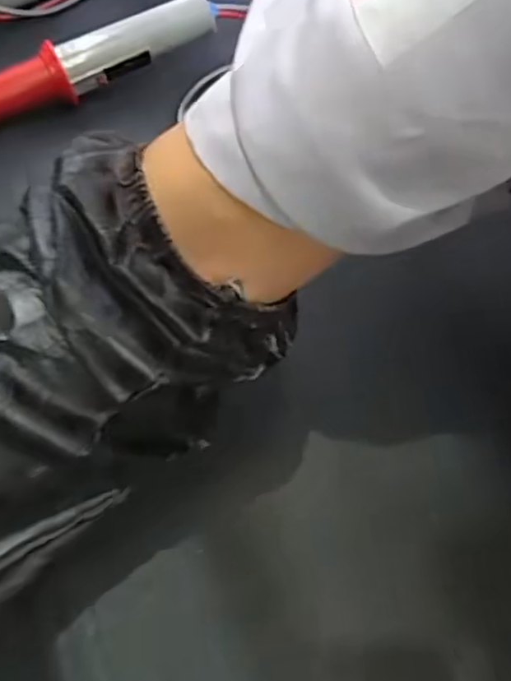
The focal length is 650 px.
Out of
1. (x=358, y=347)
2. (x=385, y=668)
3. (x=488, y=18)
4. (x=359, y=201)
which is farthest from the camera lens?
(x=358, y=347)

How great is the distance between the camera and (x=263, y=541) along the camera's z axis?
31.0cm

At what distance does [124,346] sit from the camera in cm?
20.8

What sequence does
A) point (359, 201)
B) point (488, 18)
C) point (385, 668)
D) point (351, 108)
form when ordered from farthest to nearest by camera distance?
point (385, 668) → point (359, 201) → point (351, 108) → point (488, 18)

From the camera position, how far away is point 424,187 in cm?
18.6

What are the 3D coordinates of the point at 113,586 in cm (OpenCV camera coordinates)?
(-6.1, 10.3, 30.0)

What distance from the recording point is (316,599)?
30.1 centimetres

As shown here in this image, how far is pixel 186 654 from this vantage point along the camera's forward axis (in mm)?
293

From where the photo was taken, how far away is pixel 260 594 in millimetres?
302

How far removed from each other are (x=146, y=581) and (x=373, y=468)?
0.372 feet

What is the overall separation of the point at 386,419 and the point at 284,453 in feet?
0.17

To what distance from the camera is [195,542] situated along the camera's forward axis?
1.013ft

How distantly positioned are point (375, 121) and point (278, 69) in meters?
0.03

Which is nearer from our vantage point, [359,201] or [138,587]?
[359,201]

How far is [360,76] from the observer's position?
162 millimetres

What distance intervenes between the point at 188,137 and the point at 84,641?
0.701 ft

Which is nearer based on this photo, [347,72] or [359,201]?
[347,72]

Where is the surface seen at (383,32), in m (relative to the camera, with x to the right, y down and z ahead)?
(0.033, -0.080, 0.156)

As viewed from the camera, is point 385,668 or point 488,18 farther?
point 385,668

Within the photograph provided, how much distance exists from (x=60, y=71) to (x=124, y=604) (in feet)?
0.98

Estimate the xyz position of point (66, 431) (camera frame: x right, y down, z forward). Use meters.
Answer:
(-0.062, 0.028, 0.221)

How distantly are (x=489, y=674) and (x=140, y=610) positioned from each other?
0.15m

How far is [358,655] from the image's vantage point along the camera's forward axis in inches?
11.56
